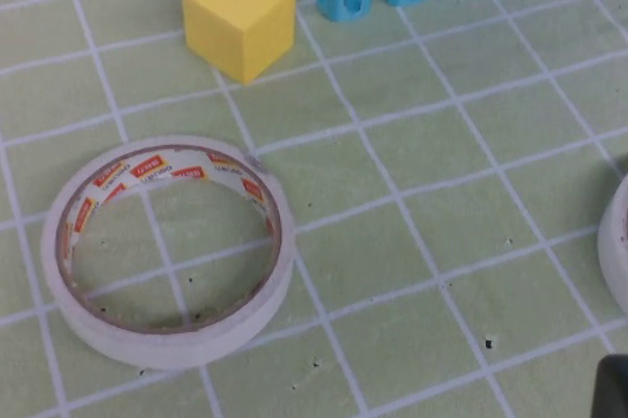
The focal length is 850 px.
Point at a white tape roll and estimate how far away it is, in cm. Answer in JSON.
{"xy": [155, 159], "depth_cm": 37.0}
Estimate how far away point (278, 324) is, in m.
0.34
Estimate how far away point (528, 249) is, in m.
0.37
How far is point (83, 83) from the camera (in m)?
0.41
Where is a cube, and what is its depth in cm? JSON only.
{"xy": [237, 7], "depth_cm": 39.6}
